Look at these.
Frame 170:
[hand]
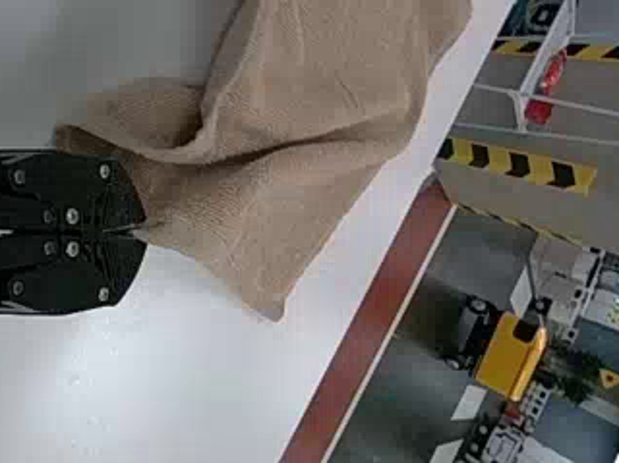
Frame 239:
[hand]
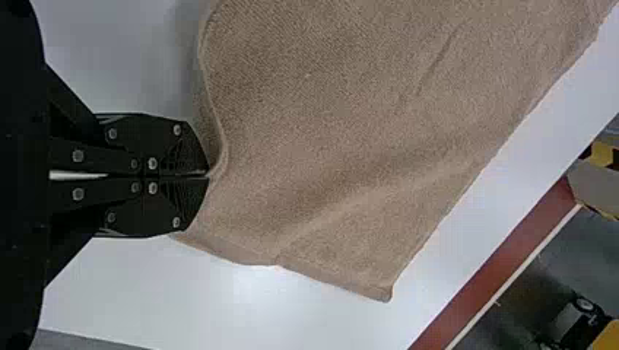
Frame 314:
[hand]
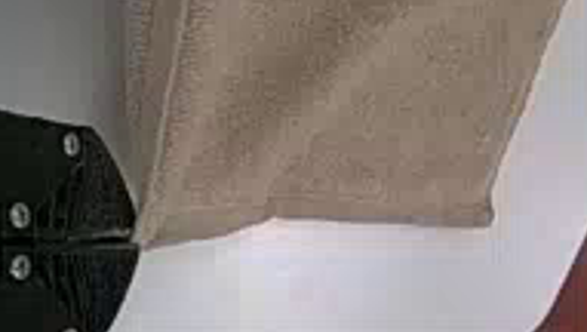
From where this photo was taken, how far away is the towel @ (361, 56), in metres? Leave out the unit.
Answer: 0.33
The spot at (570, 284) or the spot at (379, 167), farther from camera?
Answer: spot at (570, 284)
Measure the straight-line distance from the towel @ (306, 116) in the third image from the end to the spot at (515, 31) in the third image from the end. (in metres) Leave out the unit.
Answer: 2.47
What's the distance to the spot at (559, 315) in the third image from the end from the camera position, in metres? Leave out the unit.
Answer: 8.55
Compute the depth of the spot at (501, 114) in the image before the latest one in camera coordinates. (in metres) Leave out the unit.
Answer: 0.34
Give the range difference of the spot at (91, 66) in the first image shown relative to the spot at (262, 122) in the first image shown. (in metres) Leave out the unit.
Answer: -0.09
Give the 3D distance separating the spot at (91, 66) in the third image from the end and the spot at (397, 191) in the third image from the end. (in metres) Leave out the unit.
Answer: 0.36
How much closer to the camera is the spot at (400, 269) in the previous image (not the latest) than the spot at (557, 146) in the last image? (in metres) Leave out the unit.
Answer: 0.09
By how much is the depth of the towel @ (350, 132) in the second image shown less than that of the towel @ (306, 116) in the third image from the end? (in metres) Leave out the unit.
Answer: 0.04
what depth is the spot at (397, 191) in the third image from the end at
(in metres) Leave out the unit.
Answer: 0.50
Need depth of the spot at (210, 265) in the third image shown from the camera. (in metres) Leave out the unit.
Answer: 0.34
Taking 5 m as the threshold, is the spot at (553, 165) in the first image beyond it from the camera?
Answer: no
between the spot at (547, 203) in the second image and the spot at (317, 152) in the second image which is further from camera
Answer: spot at (547, 203) in the second image
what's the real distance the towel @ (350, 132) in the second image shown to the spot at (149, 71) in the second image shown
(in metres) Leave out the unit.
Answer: 0.16
